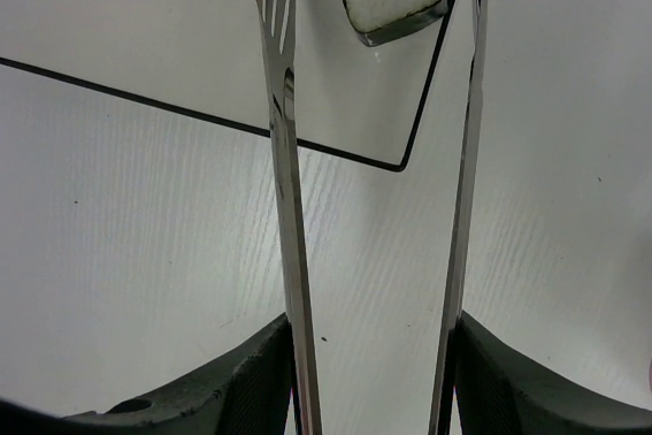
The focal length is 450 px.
- Is the food at a distance of less than 230 mm from the tips of the gripper fingers?
- yep
